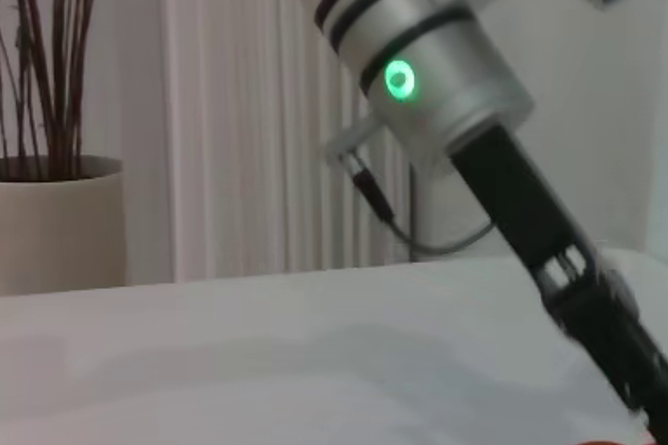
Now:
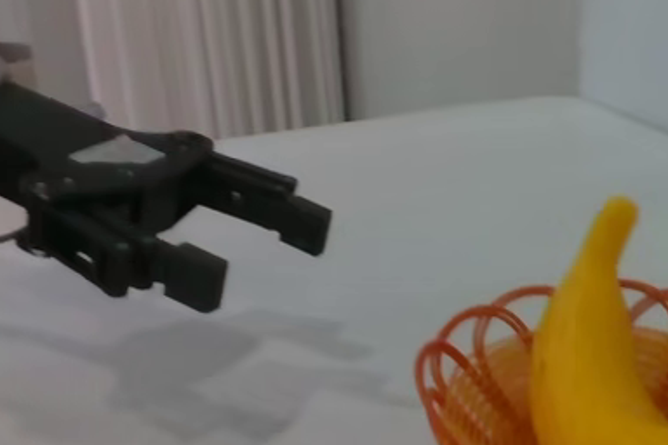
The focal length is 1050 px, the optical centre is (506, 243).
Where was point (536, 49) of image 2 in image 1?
[600, 199]
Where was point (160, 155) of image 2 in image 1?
moved
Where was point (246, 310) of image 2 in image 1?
[325, 441]
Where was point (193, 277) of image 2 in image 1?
moved
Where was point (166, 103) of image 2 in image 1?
[241, 223]
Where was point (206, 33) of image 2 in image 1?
[285, 161]
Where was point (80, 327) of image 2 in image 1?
out of view
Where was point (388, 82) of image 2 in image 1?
[454, 217]
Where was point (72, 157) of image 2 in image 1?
moved
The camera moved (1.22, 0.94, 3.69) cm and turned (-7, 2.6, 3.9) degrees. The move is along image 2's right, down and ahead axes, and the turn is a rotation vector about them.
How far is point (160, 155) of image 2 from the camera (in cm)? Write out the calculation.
Same point in image 1: it moved, so can't triangulate
Depth ≈ 37.7 cm
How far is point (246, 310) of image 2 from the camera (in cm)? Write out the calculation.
Same point in image 1: (325, 441)
Lens distortion: small
With the camera's turn undone = (325, 441) rotated by (7, -2.6, -3.9) degrees = (288, 325)
Parallax in x = 288 - 246 = 42 px
Pixels from centre = 288 - 506 = -218 px
Depth = (focal length * move right - pixels from centre * move ahead) / parallax = (1050 * 1.22 - (-218) * 3.69) / 42 = (1281 - (-804.42)) / 42 = 2085.42 / 42 = 49.7 cm
